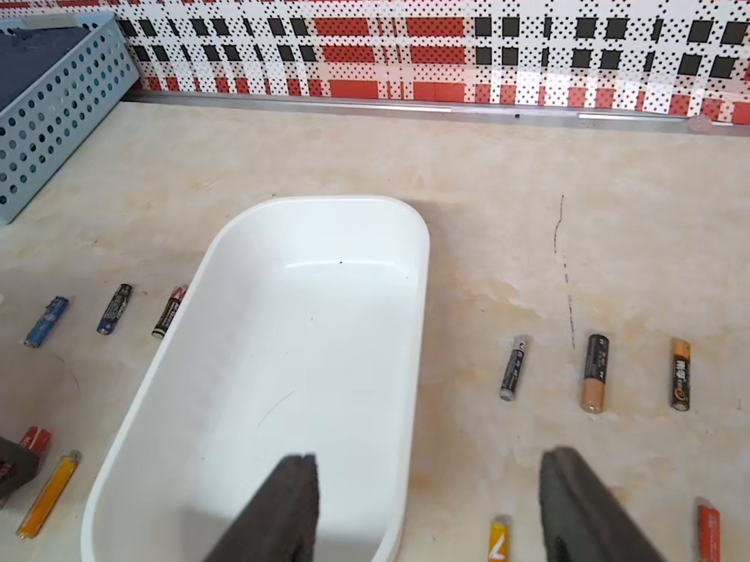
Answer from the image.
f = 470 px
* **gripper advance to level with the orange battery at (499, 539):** 0.098 m.
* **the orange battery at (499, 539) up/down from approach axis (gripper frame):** Down: 0.177 m.
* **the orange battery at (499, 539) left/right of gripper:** Right.
